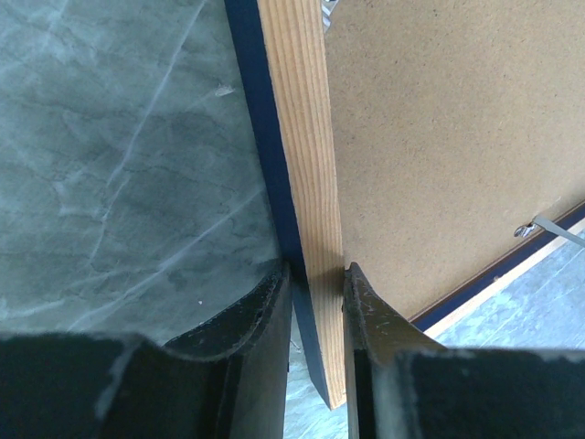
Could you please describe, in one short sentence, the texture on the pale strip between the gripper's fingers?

It has fine wood grain lines running along its length.

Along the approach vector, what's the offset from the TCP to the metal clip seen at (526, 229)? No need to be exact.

The along-axis distance from the fingertips to the metal clip seen at (526, 229) works out to 7cm.

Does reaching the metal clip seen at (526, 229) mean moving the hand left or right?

To bring the tool in line with the metal clip seen at (526, 229), nudge it right.

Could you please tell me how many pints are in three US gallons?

24 US pints

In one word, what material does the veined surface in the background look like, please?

Marble

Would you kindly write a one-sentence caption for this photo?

A gripper's black fingers close around the edge of what looks like a picture frame seen from behind.

